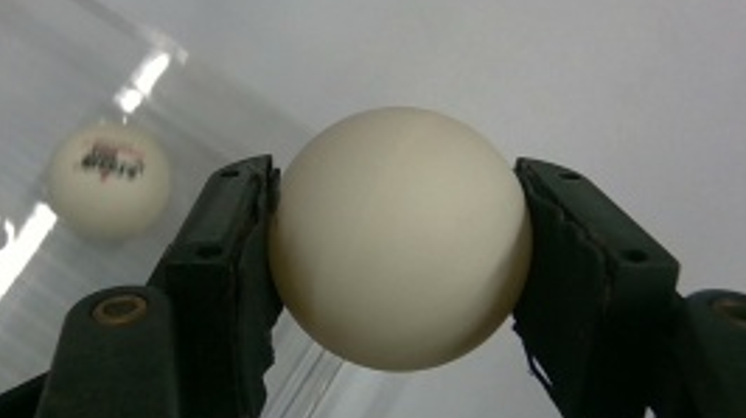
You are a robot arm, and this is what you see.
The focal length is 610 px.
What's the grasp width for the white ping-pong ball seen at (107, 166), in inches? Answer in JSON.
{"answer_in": 1.5}

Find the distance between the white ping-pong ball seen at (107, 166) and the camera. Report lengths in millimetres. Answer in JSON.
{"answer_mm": 189}

